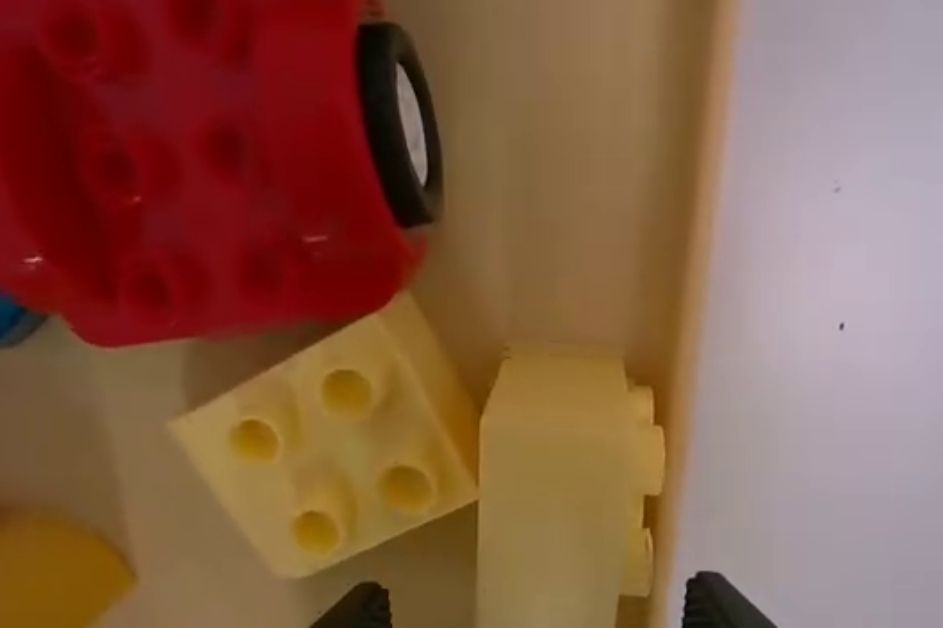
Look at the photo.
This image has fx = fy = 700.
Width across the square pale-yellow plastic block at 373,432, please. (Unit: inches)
About 1.7 inches.
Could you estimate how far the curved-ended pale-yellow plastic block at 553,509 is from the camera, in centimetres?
That's 9.2 centimetres.
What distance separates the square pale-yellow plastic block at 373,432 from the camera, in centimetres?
Its depth is about 10.4 centimetres.
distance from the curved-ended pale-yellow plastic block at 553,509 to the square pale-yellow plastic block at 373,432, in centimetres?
Close to 3.0 centimetres.
